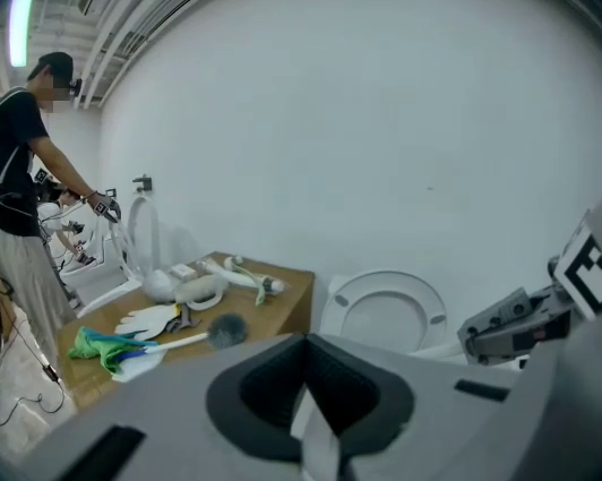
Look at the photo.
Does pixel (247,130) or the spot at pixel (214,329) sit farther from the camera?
pixel (247,130)

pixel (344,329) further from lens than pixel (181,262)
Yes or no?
no

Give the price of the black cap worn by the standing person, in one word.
Unknown

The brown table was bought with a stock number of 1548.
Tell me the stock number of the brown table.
It's 1548.

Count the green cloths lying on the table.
There is one green cloth on the table.

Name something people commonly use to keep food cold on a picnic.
A cooler with ice packs

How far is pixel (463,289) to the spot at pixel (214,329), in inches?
33.3 inches

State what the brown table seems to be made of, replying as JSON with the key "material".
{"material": "wood"}

